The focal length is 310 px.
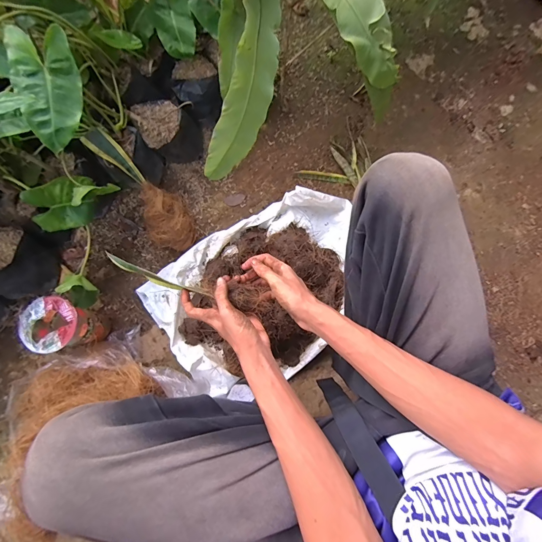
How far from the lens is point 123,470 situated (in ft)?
0.909

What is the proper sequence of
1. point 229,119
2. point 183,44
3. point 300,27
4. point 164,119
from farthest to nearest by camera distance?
1. point 300,27
2. point 164,119
3. point 183,44
4. point 229,119

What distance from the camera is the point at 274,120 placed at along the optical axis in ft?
2.516

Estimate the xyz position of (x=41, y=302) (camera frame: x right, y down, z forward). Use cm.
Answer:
(-38.4, 5.2, 51.6)

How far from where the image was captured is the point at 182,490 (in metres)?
0.297

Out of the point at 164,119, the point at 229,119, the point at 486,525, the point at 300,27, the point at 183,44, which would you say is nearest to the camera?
the point at 486,525

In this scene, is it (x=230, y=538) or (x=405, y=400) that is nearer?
(x=230, y=538)

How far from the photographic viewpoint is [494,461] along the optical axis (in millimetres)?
302

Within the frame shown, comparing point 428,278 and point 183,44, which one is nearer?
point 428,278

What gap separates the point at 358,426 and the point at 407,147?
2.170 feet

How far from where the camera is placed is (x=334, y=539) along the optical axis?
0.962 feet

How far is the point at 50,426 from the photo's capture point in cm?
28.1

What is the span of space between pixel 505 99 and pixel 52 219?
106.7 centimetres

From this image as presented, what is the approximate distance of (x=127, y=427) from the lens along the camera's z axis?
0.970 ft

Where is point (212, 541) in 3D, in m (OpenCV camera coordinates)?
(-0.057, 0.263, 0.301)

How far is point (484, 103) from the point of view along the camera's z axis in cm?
78.8

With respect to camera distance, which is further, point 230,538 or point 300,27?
point 300,27

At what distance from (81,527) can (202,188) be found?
62.8 cm

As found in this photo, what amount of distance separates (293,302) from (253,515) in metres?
0.240

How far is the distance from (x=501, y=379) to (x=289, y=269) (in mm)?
577

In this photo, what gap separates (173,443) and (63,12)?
2.336 feet

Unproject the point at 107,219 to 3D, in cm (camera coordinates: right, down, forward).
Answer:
(-38.0, -11.9, 71.7)

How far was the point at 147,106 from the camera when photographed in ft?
2.101
